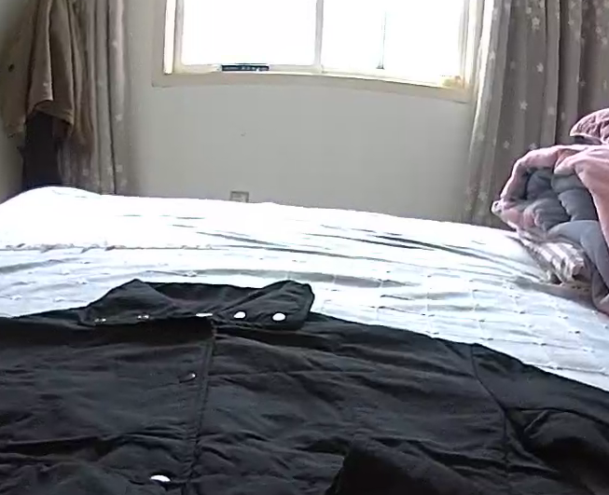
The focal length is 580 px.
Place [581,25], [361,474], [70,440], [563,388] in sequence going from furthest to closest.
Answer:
[581,25]
[563,388]
[70,440]
[361,474]

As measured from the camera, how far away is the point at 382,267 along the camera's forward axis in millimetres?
1022

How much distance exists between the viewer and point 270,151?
256.3 cm

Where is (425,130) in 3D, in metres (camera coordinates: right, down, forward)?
(0.526, -0.537, 2.509)

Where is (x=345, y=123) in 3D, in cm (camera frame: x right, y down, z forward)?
(18.0, -55.8, 253.1)

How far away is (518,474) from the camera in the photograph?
0.38 metres

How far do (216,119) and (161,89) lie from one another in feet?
0.96

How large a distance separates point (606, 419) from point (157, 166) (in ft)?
7.79

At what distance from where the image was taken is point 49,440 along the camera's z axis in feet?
1.22

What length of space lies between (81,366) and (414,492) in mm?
360

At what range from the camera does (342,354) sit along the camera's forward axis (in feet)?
1.86

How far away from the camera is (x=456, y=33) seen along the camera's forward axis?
2492 mm

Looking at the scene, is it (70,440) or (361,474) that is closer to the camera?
(361,474)

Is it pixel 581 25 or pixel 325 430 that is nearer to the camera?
pixel 325 430

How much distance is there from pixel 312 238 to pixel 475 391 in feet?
2.38

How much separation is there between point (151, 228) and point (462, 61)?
185.9 centimetres

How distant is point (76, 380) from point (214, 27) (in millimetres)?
2371

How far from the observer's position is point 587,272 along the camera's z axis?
0.99 m

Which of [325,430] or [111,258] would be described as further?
[111,258]

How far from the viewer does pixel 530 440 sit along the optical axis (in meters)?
0.42

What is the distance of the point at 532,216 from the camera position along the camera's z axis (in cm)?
123.4

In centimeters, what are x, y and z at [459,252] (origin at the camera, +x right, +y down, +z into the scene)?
(33.1, -0.1, 122.6)

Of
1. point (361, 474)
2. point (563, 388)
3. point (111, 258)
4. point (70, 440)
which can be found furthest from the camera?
point (111, 258)
